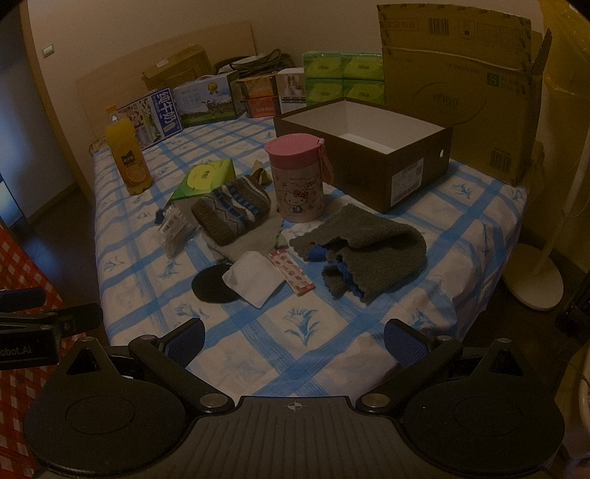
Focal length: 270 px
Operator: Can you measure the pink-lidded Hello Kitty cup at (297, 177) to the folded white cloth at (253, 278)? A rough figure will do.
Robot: 7 in.
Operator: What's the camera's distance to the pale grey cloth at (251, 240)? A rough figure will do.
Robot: 18 in.
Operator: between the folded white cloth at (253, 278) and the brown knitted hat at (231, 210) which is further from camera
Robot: The brown knitted hat.
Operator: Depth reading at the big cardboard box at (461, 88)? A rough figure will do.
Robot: 18 in.
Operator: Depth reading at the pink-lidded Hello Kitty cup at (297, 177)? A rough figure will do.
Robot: 17 in.
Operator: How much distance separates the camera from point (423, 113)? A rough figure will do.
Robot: 23 in.
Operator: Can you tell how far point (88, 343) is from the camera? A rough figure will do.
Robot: 3 in.
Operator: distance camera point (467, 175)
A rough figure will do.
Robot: 21 in.
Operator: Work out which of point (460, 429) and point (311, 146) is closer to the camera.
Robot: Point (460, 429).
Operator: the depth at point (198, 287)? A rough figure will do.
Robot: 16 in.
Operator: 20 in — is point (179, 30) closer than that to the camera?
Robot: No.
